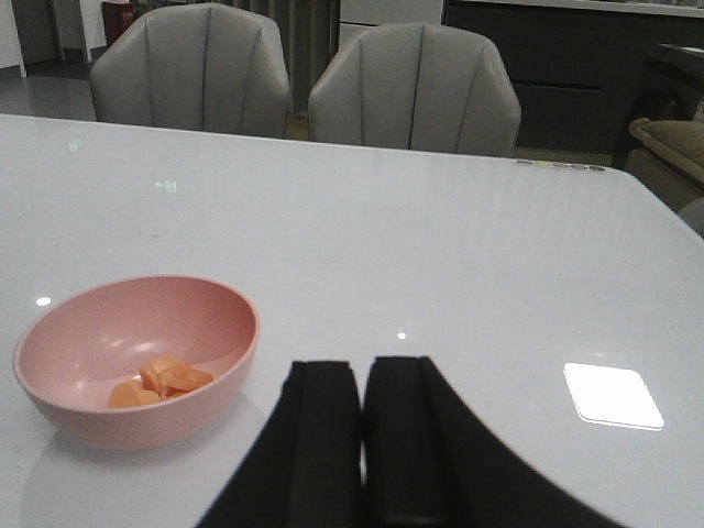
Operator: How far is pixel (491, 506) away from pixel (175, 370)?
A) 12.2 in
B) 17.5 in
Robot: A
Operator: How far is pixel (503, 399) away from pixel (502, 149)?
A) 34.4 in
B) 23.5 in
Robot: A
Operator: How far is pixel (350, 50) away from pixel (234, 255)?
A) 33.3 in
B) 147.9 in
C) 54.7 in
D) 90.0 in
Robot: A
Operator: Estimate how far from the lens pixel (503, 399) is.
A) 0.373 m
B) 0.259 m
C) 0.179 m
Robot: A
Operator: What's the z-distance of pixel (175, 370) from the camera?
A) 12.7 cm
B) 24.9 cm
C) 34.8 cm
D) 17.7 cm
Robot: C
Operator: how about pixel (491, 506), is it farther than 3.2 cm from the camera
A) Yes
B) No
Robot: A
